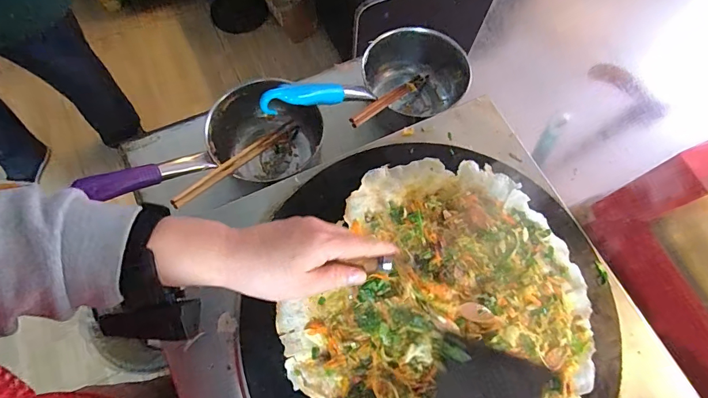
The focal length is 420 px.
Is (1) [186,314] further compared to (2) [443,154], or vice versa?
(2) [443,154]

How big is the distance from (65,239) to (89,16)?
61.96 inches

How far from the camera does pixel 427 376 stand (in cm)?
40.7

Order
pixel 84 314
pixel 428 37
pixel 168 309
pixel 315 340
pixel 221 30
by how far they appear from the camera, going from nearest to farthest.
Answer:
pixel 168 309 < pixel 315 340 < pixel 428 37 < pixel 84 314 < pixel 221 30

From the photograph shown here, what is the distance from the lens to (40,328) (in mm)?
863

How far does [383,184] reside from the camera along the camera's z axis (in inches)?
18.80

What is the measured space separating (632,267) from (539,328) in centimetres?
23.2

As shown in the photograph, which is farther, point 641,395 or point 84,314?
point 84,314

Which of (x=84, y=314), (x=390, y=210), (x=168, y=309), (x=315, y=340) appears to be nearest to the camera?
(x=168, y=309)

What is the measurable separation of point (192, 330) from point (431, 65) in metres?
0.563

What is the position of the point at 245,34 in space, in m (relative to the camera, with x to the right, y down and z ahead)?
(-0.409, -0.620, 1.571)

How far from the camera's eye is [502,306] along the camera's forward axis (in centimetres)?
43.6

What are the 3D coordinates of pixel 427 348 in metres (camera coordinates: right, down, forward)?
(0.072, 0.147, 0.410)

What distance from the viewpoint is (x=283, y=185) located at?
510mm

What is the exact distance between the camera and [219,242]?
1.048 ft

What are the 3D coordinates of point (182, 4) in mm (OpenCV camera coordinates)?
(-618, -699, 1503)

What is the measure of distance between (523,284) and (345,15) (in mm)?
1283

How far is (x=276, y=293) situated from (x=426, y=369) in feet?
0.585

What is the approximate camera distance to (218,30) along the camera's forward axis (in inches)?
61.59

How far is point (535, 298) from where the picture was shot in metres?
0.441

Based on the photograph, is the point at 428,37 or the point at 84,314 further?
the point at 84,314

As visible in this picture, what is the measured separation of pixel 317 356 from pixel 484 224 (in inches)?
8.89

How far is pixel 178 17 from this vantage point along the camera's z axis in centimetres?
153.4
